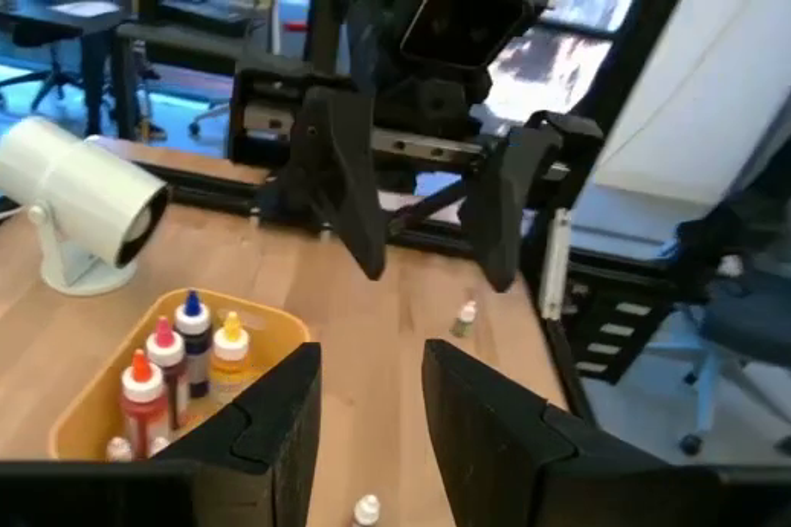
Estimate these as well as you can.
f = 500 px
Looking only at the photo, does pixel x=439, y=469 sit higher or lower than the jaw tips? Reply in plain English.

In the photo, pixel x=439, y=469 appears lower than the jaw tips.

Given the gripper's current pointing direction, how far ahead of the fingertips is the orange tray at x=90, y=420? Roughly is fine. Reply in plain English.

Along where the gripper points, the separation between its tips and the orange tray is 8 in.

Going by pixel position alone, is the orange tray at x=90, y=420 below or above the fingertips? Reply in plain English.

The orange tray at x=90, y=420 appears below the fingertips in the picture.

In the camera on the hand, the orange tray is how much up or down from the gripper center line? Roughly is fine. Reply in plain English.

Looking through the wrist camera, the vertical separation between the gripper's forward line and the orange tray is 7 in down.

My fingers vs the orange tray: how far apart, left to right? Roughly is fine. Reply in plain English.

Laterally, the orange tray lies away from the gripper tips by 7 in left.

